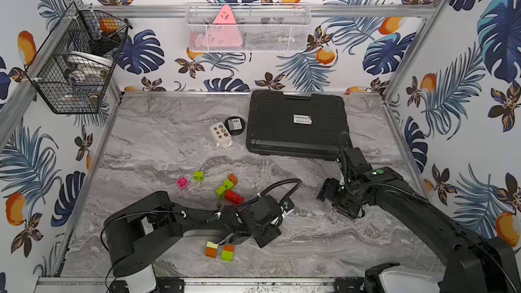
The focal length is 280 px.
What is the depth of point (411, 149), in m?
1.11
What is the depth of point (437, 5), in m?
0.93
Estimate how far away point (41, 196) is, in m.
0.80
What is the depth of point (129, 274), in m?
0.47
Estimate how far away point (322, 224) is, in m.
0.89
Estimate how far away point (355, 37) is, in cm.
105.4
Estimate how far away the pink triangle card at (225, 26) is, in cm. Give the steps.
Edges: (225, 5), (225, 46)
Actual size ≈ 13.2 cm
Apparent size = 46 - 5 = 41 px
Depth = focal length * actual size / apparent size = 280 * 13.2 / 41 = 90.1 cm
